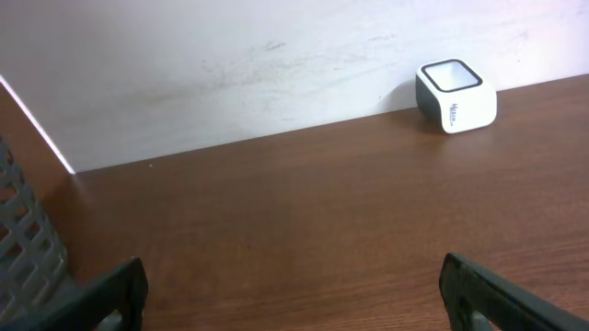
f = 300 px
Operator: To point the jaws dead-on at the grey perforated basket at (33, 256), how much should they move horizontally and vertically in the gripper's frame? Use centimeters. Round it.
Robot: Left 26 centimetres; down 14 centimetres.
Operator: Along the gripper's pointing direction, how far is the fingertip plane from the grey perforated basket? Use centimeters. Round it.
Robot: ~15 centimetres.
